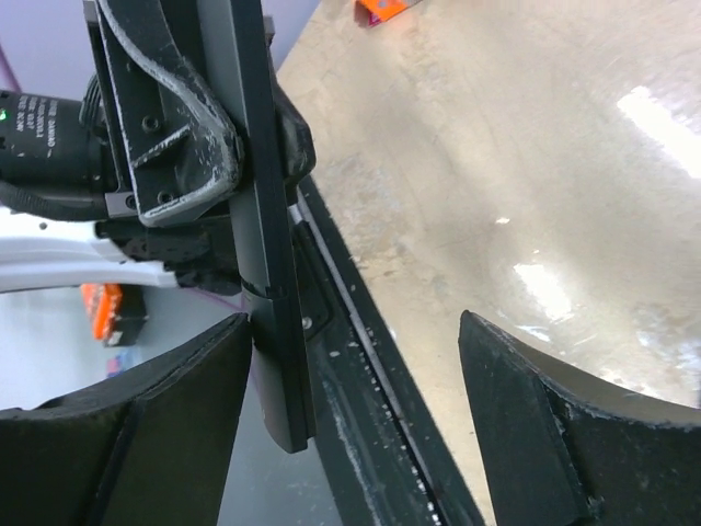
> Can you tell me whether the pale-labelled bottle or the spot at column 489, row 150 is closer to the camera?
I don't see a pale-labelled bottle.
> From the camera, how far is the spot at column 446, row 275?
~37.6 centimetres.
